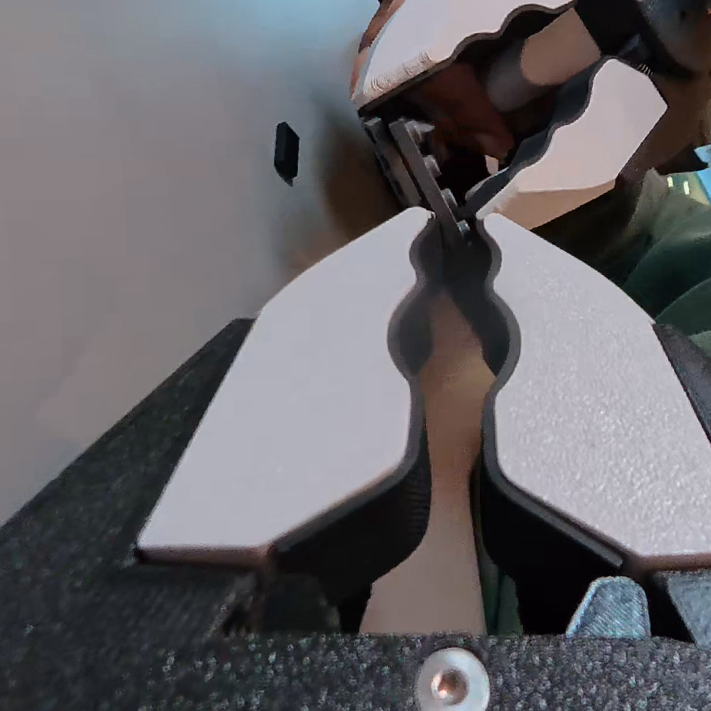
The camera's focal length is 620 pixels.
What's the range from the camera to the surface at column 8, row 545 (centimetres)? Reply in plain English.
I'd say 7.3 centimeters.
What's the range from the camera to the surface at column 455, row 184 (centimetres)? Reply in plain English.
I'd say 24.8 centimeters.
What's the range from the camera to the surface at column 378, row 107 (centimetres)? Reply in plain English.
I'd say 14.8 centimeters.
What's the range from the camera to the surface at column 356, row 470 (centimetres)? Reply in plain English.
I'd say 7.5 centimeters.
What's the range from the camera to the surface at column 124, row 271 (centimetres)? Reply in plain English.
I'd say 12.5 centimeters.
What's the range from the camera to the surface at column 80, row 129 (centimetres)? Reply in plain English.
I'd say 12.1 centimeters.
